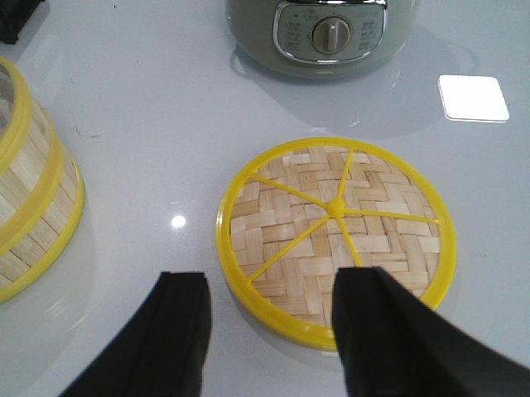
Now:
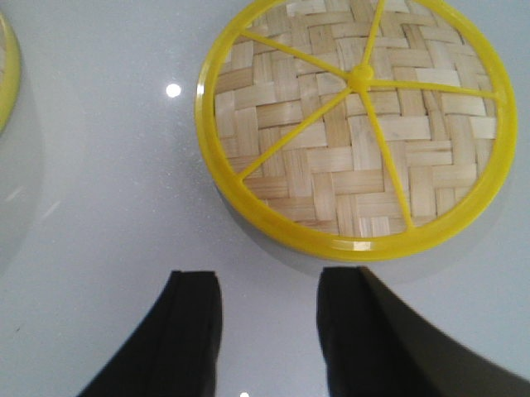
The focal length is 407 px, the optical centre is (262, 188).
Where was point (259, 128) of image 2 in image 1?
[263, 243]
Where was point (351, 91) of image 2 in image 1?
[330, 217]
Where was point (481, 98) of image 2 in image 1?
[426, 223]
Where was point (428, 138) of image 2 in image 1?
[388, 251]
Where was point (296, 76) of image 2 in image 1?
[290, 206]
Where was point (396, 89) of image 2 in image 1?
[362, 216]
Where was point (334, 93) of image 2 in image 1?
[317, 218]
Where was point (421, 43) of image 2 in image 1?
[379, 184]
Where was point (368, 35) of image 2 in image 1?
[340, 179]
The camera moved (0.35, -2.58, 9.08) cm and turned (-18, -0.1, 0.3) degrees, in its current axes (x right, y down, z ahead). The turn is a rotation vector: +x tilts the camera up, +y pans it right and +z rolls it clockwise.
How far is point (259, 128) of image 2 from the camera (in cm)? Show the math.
In image 1: (263, 243)
Lens distortion: small
Without the rotation = (263, 243) rotated by (18, 0.1, -0.3) degrees = (264, 114)
Shift in y = 114 - 128 = -14 px
Pixels from centre = 114 - 188 = -74 px
Depth = (focal length * move down - pixels from centre * move ahead) / shift = (407 * (-2.58) - (-74) * 9.08) / (-14) = (-1050.06 - (-671.92)) / (-14) = -378.14 / (-14) = 27.0 cm
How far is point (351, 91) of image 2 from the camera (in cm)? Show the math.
In image 1: (330, 217)
Lens distortion: small
Without the rotation = (330, 217) rotated by (18, 0.1, -0.3) degrees = (332, 87)
Shift in x = 332 - 351 = -19 px
Pixels from centre = 332 - 262 = 70 px
Depth = (focal length * move right - pixels from centre * move ahead) / shift = (407 * 0.35 - 70 * 9.08) / (-19) = (142.45 - 635.6) / (-19) = -493.15 / (-19) = 26.0 cm
